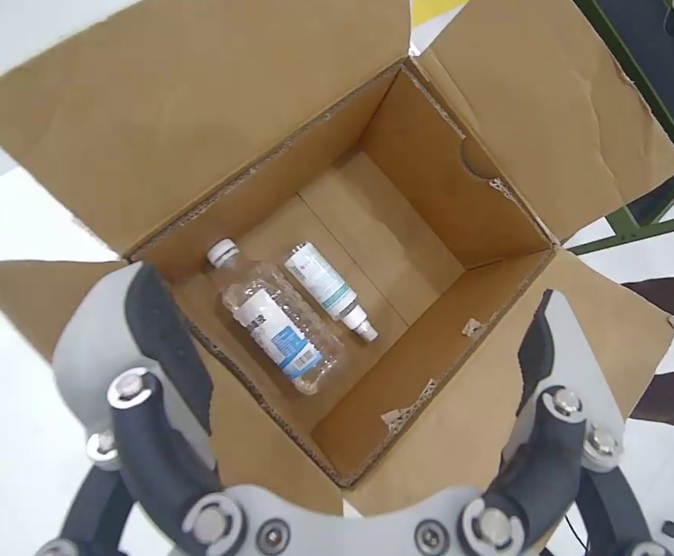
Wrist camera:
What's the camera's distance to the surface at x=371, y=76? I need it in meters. 0.325 meters.
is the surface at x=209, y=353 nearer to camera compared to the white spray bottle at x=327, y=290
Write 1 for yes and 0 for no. 1
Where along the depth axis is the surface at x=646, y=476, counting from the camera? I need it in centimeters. 126.1 centimeters.
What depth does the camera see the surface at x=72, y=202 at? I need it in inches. 8.6 inches.
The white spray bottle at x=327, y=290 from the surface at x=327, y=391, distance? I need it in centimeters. 11.9 centimeters.
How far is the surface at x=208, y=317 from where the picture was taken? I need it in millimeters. 412 millimeters.
